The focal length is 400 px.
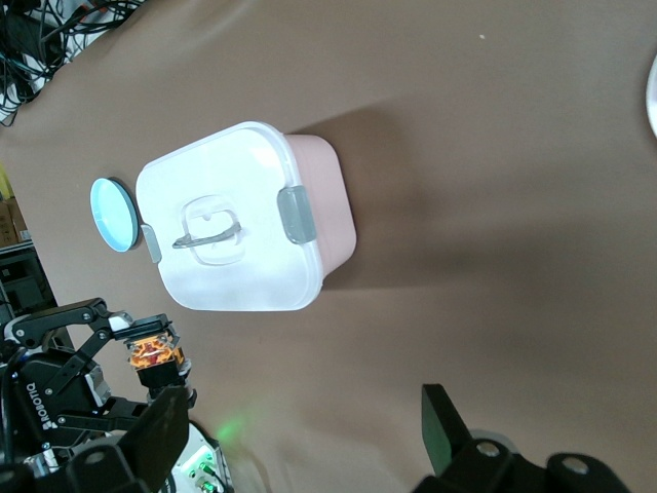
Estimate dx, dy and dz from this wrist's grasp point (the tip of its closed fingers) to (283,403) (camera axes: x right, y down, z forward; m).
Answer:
(-0.087, 0.261, 0.655)

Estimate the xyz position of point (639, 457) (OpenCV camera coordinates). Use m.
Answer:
(0.361, 0.245, 0.462)

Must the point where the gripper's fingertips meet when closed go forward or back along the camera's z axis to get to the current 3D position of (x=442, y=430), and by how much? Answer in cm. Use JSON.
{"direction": "back", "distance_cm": 4.7}

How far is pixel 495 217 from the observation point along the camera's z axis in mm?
479

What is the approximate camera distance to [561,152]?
42.2cm

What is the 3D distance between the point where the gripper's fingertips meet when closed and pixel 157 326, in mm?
221

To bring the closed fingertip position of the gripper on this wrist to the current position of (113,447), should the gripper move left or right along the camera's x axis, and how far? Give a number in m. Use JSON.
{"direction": "left", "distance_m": 0.050}

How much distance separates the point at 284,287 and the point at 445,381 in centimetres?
28.4

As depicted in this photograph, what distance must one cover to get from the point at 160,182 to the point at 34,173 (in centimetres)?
93.6

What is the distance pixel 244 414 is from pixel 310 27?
80.2cm

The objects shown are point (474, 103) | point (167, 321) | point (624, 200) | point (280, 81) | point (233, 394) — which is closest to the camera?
point (167, 321)

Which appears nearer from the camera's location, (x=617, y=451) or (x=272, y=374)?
(x=617, y=451)

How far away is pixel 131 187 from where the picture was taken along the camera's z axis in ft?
3.010

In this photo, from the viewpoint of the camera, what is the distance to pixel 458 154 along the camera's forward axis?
1.584 feet

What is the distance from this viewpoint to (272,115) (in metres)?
0.627

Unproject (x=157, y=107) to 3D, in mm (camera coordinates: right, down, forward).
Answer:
(-345, -280, 785)

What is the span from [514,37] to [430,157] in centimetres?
15.5

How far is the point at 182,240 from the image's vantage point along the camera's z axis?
57.1 centimetres

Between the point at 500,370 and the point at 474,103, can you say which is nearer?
the point at 474,103

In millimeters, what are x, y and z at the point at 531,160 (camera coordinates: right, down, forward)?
(223, -98, 441)

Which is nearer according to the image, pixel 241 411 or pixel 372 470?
pixel 372 470

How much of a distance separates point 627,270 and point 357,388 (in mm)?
440

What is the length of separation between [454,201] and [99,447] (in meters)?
0.465

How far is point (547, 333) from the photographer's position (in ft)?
1.578

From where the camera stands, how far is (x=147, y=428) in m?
0.118

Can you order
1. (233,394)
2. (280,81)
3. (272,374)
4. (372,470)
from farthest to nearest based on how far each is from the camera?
(233,394), (272,374), (372,470), (280,81)

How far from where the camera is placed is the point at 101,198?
983 millimetres
